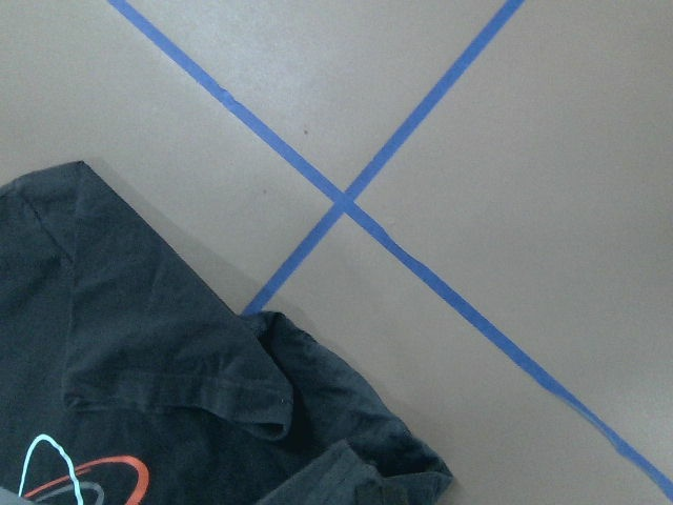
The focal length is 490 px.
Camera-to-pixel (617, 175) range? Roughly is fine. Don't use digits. three hundred forty-one millimetres
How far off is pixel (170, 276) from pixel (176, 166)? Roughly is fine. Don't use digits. eighty-eight millimetres
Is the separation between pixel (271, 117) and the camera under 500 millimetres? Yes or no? yes
